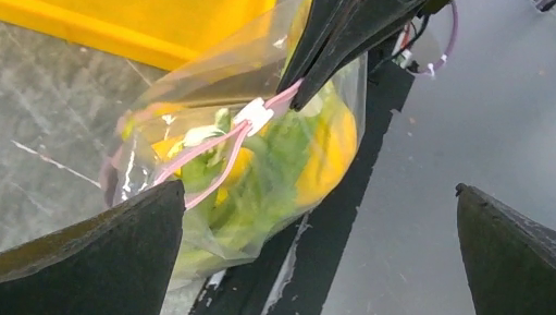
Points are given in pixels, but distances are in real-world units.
point-to-point distance the spot at (403,124)–the spot at (136,292): 20.3 inches
farther item, the spot at (395,314) vs the spot at (403,124): the spot at (403,124)
lens-to-spot at (190,15) distance: 22.0 inches
the spot at (238,24) depth beyond the spot at (136,292): 17.7 inches
camera depth of the spot at (521,267): 3.6 inches
viewer distance to the spot at (121,15): 21.1 inches
